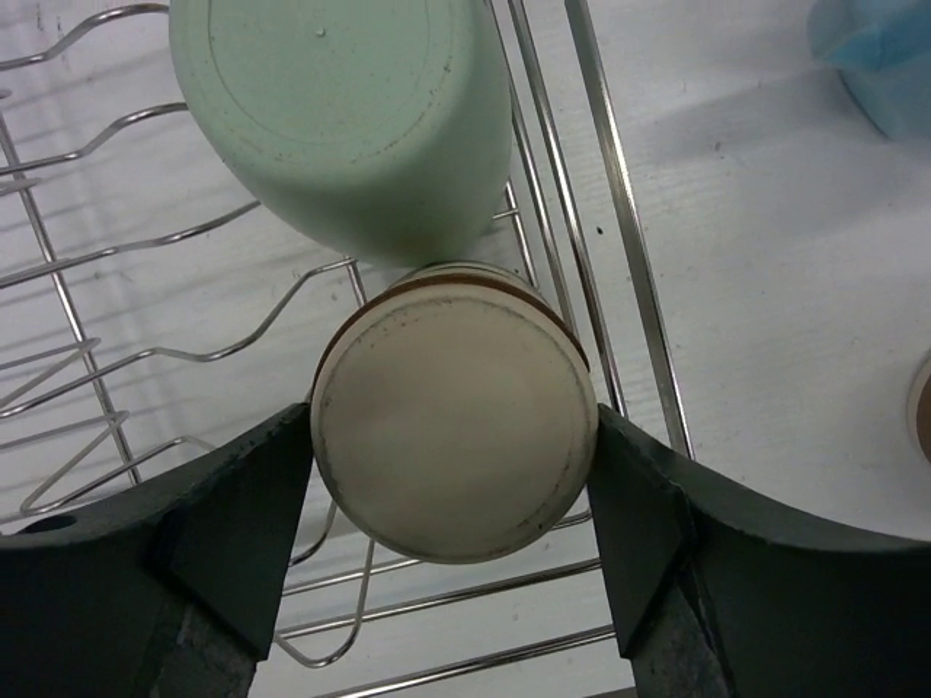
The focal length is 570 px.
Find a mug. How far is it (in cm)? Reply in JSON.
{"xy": [454, 406], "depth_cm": 12.2}
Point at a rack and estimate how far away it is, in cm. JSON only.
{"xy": [40, 388], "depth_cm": 24.5}
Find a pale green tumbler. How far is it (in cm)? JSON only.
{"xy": [357, 112], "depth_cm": 9.5}
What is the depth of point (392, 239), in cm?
12.4
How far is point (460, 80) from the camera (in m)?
0.096
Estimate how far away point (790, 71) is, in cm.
21.1
